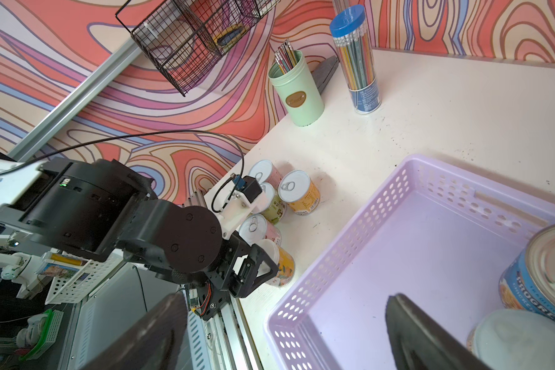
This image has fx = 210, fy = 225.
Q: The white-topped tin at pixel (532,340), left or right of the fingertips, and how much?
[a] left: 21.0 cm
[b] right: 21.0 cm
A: [b] right: 21.0 cm
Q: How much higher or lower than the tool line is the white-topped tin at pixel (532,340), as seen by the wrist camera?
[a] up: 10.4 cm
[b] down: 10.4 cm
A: [b] down: 10.4 cm
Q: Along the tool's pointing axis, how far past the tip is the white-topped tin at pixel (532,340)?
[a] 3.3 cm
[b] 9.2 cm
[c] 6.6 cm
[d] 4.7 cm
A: [d] 4.7 cm
